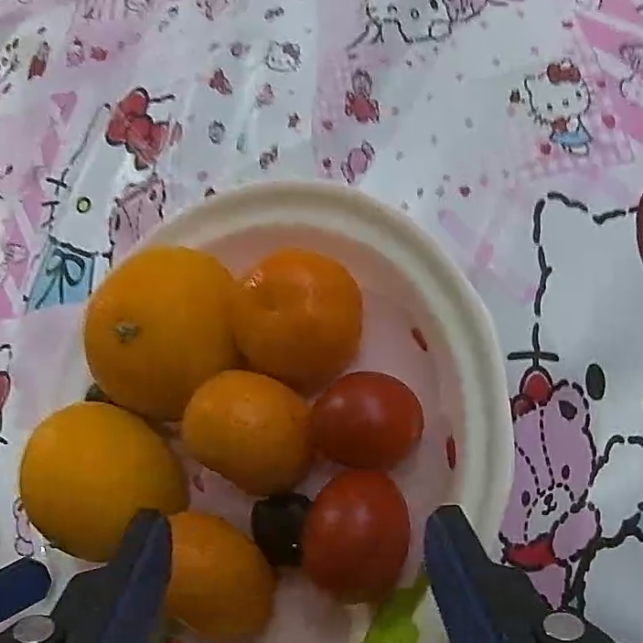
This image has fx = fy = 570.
1. To group a napkin with the white plate at (467, 337), which side of the photo, right or left, should it be placed on?
Right
2. If a pan meant to centre the white plate at (467, 337) went the right way but far too far, which edge of the view would the white plate at (467, 337) drift toward, right or left?
Left
